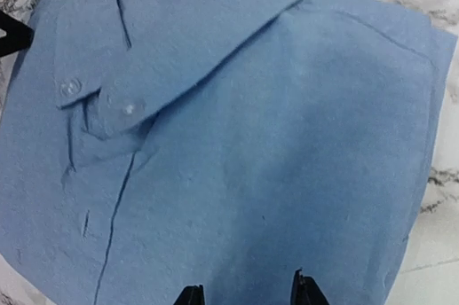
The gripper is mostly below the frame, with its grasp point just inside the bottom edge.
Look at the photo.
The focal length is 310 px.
Prompt: how far sideways is the cloth at 223,133 from the tool tip
Report lengths in m.
Response: 0.006 m left.

Prompt: By how much should the gripper move forward to bring its tips level with the cloth at 223,133, in m?
Response: Approx. 0.053 m.

